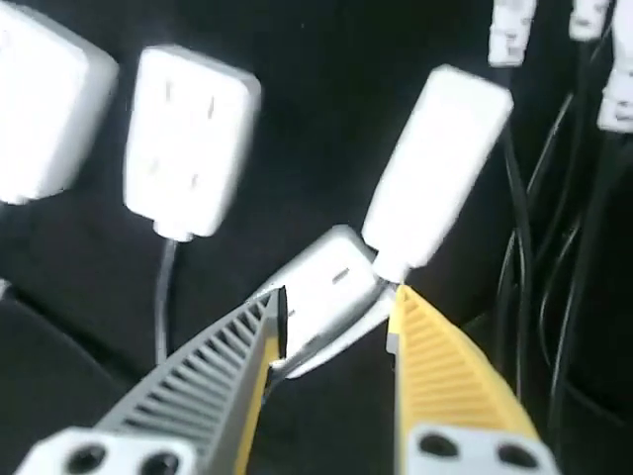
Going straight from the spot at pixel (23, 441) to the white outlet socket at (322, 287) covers 155 mm.
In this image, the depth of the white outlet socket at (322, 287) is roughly 157 mm.
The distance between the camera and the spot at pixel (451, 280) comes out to 158 mm.
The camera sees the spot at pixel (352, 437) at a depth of 180 mm.
